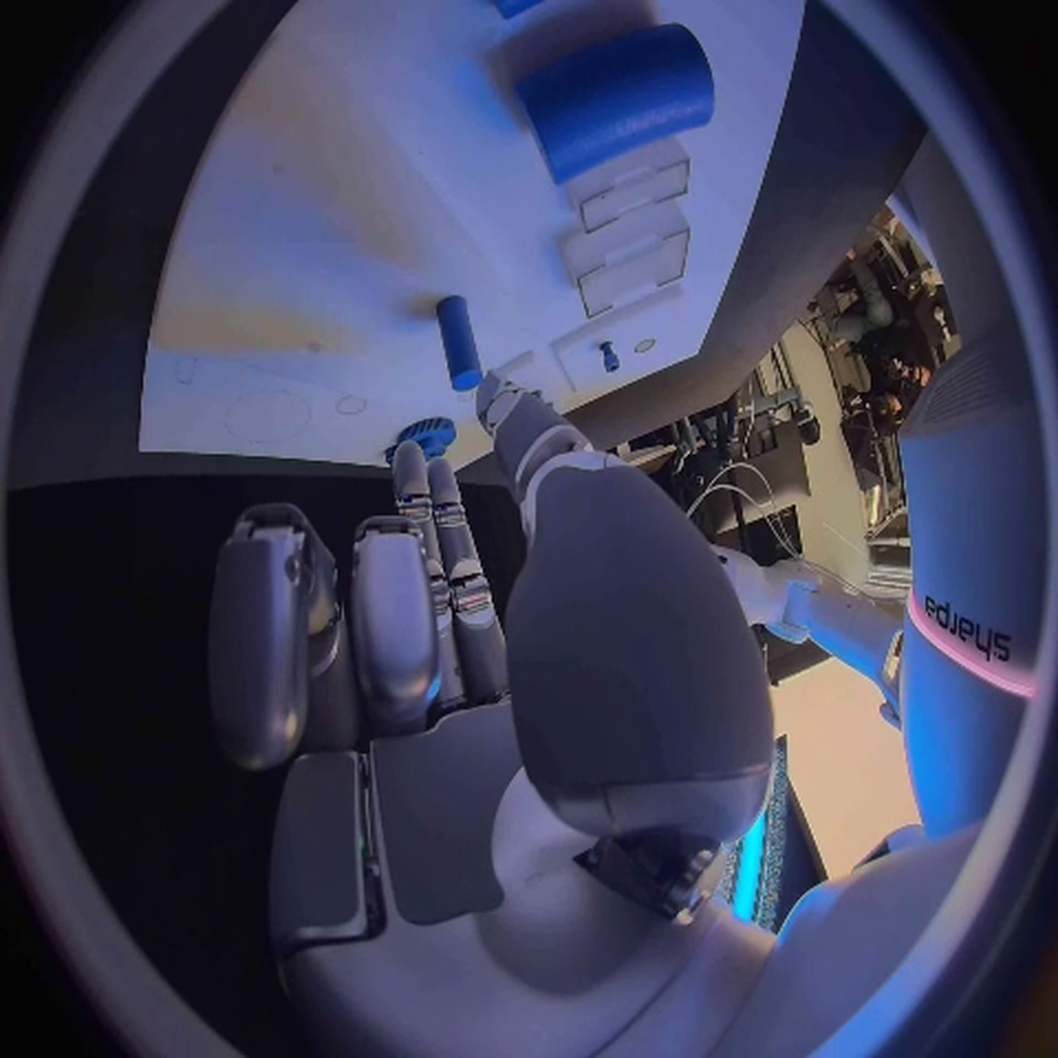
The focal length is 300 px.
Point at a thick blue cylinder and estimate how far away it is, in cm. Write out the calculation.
Pixel: (463, 369)
Edge pixels: (449, 299), (469, 389)
Apparent size = √((469 - 449)² + (389 - 299)²) = 92 px
Physical size ≈ 4.3 cm
Depth = focal length × physical size / apparent size = 300 × 4.3 / 92 = 14.0 cm
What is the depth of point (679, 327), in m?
0.239
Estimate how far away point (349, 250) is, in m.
0.093
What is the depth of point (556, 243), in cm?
13.0
